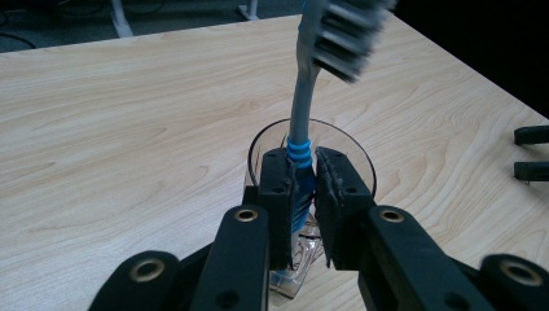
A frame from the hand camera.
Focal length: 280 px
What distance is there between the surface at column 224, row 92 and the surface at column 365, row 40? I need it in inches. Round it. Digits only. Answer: 11
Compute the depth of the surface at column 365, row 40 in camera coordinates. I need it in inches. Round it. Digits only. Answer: 3
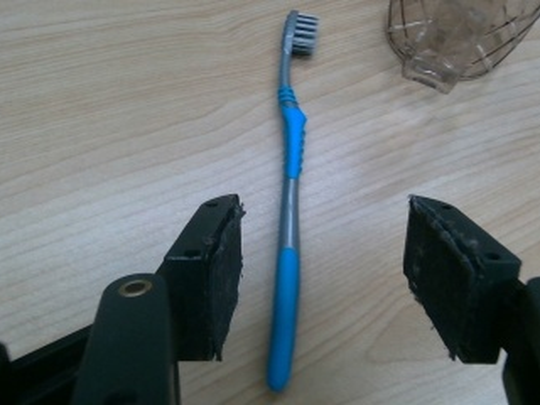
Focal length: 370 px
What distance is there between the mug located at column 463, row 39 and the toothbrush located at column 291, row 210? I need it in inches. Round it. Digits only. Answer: 4
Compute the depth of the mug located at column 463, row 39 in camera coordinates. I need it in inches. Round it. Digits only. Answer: 6
